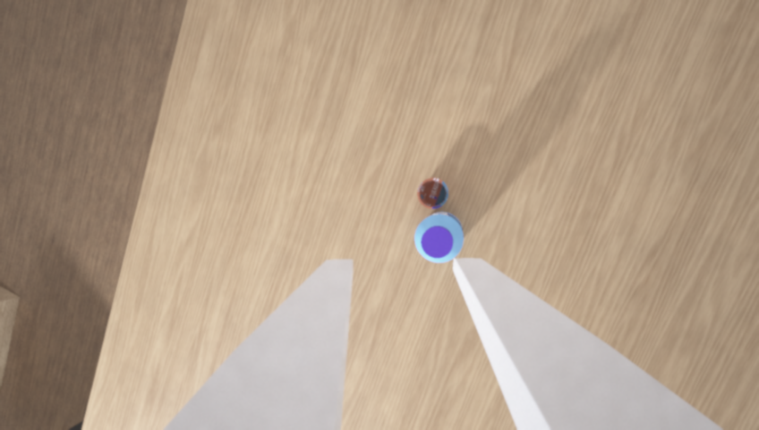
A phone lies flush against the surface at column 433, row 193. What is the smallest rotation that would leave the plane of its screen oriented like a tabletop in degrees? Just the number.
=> 0
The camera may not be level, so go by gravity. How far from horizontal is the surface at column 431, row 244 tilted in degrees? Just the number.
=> 0
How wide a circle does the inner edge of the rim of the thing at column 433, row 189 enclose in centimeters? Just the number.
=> 3
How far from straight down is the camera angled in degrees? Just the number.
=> 14
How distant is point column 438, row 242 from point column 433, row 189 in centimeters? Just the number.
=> 11
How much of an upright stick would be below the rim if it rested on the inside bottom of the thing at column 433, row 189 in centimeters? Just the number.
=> 3
